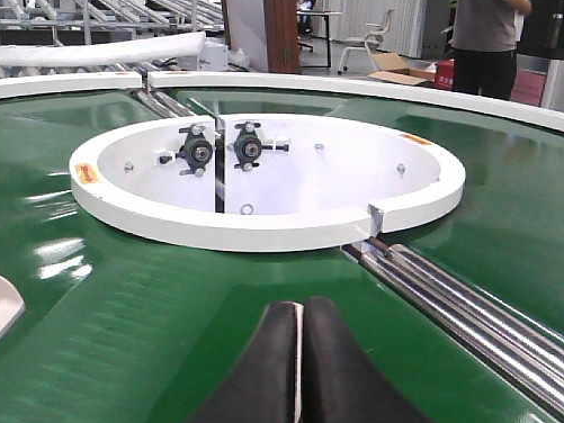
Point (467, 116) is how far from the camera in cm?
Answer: 146.2
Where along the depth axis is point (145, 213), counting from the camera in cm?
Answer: 68.9
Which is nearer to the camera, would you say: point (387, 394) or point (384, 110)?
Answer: point (387, 394)
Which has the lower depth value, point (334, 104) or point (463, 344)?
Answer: point (463, 344)
